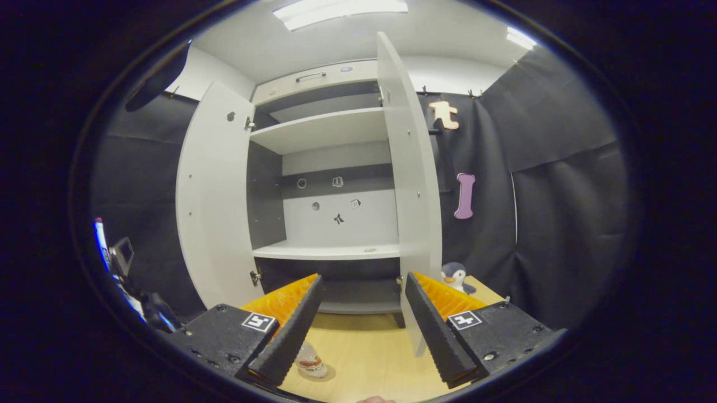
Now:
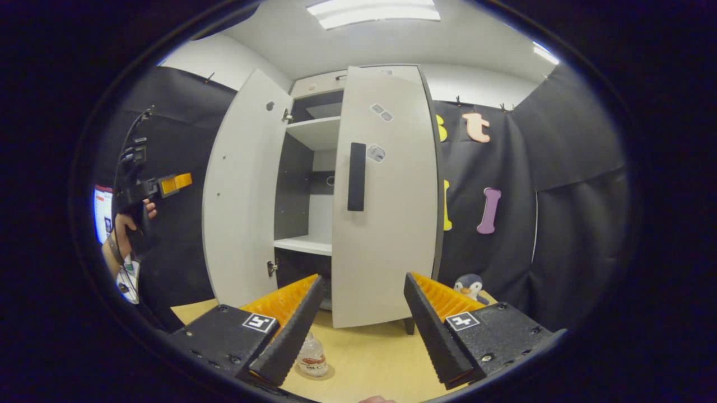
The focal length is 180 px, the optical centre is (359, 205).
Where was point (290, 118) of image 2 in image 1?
[253, 126]
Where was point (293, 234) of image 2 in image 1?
[271, 241]
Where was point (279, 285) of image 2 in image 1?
[266, 293]
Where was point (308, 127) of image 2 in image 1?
[273, 132]
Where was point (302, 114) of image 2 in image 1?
[265, 120]
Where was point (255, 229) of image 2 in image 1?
[232, 241]
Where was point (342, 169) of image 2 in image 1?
moved
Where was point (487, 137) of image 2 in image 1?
[456, 124]
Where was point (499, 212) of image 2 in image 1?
[475, 197]
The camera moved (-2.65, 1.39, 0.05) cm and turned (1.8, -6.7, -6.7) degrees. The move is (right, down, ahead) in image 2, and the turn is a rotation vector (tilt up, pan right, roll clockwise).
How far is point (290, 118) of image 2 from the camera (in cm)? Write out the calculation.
Same point in image 1: (253, 126)
Lens distortion: too large to triangulate
Estimated depth ≈ 52.5 cm
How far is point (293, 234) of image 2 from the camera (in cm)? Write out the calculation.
Same point in image 1: (271, 241)
Lens distortion: too large to triangulate
Estimated depth ≈ 67.7 cm
